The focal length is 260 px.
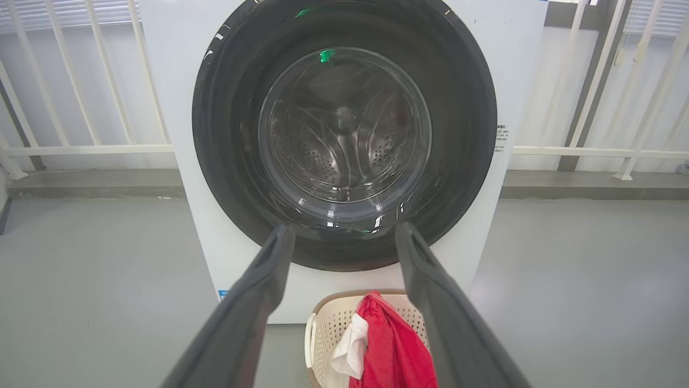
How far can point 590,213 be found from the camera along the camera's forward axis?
3.896 feet

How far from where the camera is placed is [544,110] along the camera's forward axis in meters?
1.330

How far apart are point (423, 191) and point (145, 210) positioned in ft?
4.316

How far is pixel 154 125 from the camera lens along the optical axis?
1241mm

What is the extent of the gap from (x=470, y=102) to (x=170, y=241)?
1.100m

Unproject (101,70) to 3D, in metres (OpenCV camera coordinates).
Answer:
(-1.078, -0.524, 1.109)

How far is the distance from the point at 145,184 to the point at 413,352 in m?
1.444

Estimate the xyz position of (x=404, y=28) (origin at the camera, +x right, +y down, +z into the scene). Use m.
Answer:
(0.082, -0.220, 0.358)

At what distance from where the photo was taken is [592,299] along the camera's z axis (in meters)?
0.724

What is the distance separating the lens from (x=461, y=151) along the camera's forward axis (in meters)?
0.430

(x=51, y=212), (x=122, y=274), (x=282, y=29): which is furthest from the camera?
(x=51, y=212)

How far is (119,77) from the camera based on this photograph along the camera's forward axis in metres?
1.130

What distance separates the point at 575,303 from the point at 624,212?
85.3 cm

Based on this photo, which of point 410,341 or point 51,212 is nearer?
point 410,341

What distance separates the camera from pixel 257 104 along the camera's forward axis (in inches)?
16.71

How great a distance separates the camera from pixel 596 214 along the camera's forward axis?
117.6 centimetres

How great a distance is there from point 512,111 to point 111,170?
1.882m

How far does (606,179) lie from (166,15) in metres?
1.978

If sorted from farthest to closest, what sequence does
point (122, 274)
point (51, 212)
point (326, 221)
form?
point (51, 212), point (122, 274), point (326, 221)

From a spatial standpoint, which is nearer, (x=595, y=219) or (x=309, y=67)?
(x=309, y=67)

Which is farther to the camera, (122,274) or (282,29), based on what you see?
(122,274)

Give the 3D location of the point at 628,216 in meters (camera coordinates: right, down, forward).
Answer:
(1.301, 0.127, 1.153)

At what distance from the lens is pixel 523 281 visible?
0.802 m
